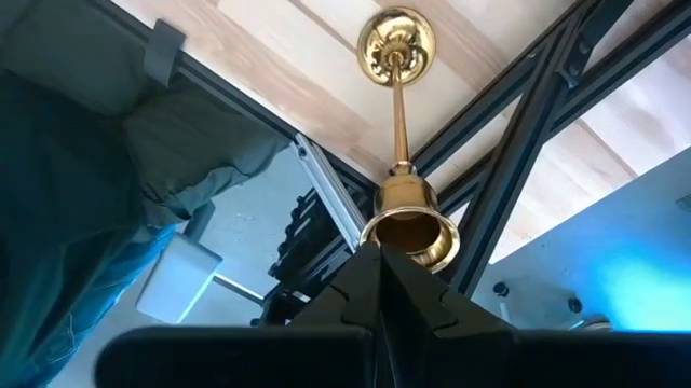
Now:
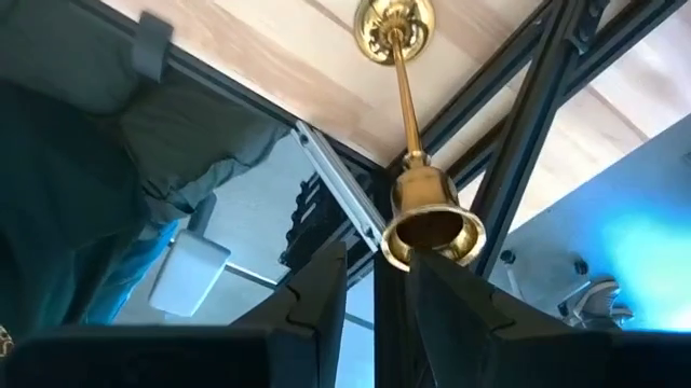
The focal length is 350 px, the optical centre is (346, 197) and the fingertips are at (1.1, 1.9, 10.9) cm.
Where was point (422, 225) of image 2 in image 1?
[402, 230]
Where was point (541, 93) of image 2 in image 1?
[531, 122]
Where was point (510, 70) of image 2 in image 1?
[504, 100]
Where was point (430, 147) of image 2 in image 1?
[422, 170]
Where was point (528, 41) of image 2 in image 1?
[523, 73]
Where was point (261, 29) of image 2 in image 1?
[270, 44]
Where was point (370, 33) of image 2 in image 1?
[373, 55]
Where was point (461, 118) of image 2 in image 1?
[453, 144]
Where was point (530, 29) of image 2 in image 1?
[525, 62]
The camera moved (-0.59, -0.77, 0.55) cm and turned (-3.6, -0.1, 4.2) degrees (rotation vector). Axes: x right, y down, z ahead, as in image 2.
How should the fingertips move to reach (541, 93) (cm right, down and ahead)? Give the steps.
In image 1: (531, 122)
Lens distortion: small
With the camera's turn undone = (531, 122) rotated by (3.6, 0.1, -4.2) degrees = (528, 85)
Parallax in x = 528 − 541 = -13 px
Pixels from centre = 528 − 346 = 182 px
Depth = (focal length × move right − pixels from centre × move ahead) ÷ parallax = (350 × (-0.59) − 182 × 0.55) ÷ (-13) = (-206.5 − 100.1) ÷ (-13) = -306.6 ÷ (-13) = 23.6 cm
Right of the camera ≈ 13.3 cm
Down from the camera ≈ -7.1 cm
From the fingertips = (right, down, depth) − fingertips = (13.3, -7.1, 23.6) − (1.1, 1.9, 10.9) = (12.2, -9.0, 12.7) cm
Between the fingers? no
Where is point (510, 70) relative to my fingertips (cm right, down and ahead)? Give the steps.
In image 1: (504, 100)
Lens distortion: small, but there's too little parallax to triangulate reliably
Depth ≈ 29.8 cm
Right of the camera ≈ 14.1 cm
Down from the camera ≈ -10.9 cm
From the fingertips = (right, down, depth) − fingertips = (14.1, -10.9, 29.8) − (1.1, 1.9, 10.9) = (13.0, -12.8, 18.9) cm
Between the fingers? no
